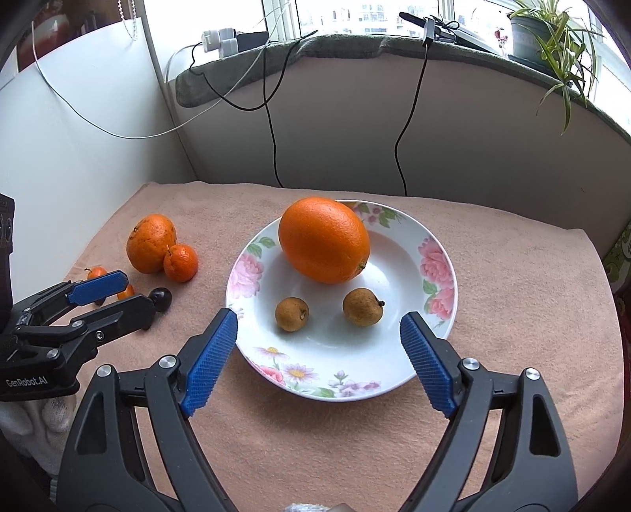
Question: Tell me if the large rough-skinned orange near [325, 242] would slide into a 10 cm opening without touching the sides. (yes/no)
Answer: Yes

Question: How far does the camera sit from the peach cloth? Tell me briefly.
Answer: Around 12.6 cm.

